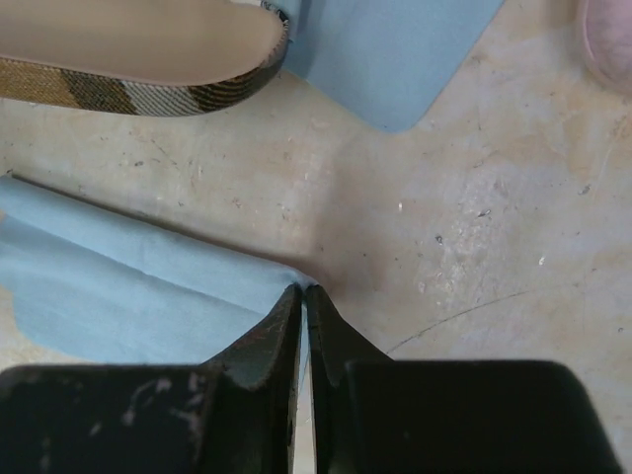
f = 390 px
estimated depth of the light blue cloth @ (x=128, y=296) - 16.3 centimeters.
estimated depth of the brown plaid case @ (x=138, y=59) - 14.0 centimeters.
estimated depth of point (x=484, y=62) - 12.5 centimeters.
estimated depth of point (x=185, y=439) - 3.0 centimeters.
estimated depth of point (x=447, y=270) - 14.3 centimeters.
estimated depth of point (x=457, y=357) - 15.0 centimeters.
